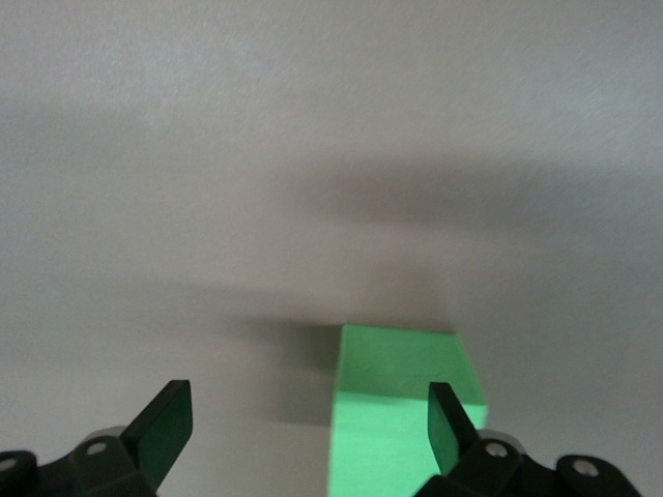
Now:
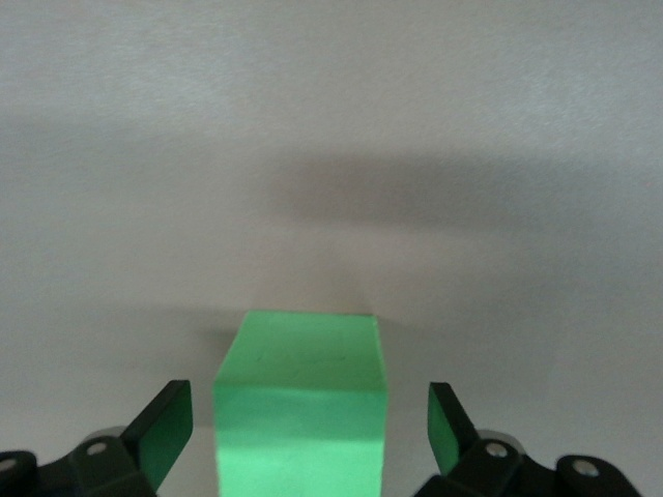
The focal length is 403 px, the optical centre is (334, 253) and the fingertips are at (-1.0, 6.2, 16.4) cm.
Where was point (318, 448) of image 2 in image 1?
[419, 450]
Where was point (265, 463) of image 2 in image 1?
[371, 461]
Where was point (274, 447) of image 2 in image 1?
[381, 447]
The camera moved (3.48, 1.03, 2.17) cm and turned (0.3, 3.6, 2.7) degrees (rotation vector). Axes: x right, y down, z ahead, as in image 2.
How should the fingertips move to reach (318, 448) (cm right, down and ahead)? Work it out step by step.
In image 1: (419, 450)
Lens distortion: small
Without the rotation = (419, 450) rotated by (-0.3, -3.6, -2.7) degrees = (402, 447)
Disparity in x = 402 - 318 = 84 px
Pixels from centre = 402 - 334 = 68 px
Depth = (focal length · move right - pixels from centre · move ahead) / disparity = (403 · 3.48 - 68 · 2.17) / 84 = (1402.44 - 147.56) / 84 = 1254.88 / 84 = 14.9 cm
Right of the camera = (x - centre x) · depth / focal length = (318 - 334) · 14.9 / 403 = -0.6 cm
Down from the camera = (y - centre y) · depth / focal length = (448 - 253) · 14.9 / 403 = 7.2 cm
Offset = (right, down, depth) - fingertips = (-0.6, 7.2, 14.9) - (-1.0, 6.2, 16.4) = (0.4, 1.0, -1.5) cm
Between the fingers? yes
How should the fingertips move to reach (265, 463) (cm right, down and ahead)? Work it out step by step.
In image 1: (371, 461)
Lens distortion: small
Without the rotation = (371, 461) rotated by (-0.3, -3.6, -2.7) degrees = (355, 461)
Disparity in x = 355 - 265 = 90 px
Pixels from centre = 355 - 334 = 21 px
Depth = (focal length · move right - pixels from centre · move ahead) / disparity = (403 · 3.48 - 21 · 2.17) / 90 = (1402.44 - 45.57) / 90 = 1356.87 / 90 = 15.1 cm
Right of the camera = (x - centre x) · depth / focal length = (265 - 334) · 15.1 / 403 = -2.6 cm
Down from the camera = (y - centre y) · depth / focal length = (463 - 253) · 15.1 / 403 = 7.9 cm
Offset = (right, down, depth) - fingertips = (-2.6, 7.9, 15.1) - (-1.0, 6.2, 16.4) = (-1.6, 1.7, -1.3) cm
Between the fingers? maybe
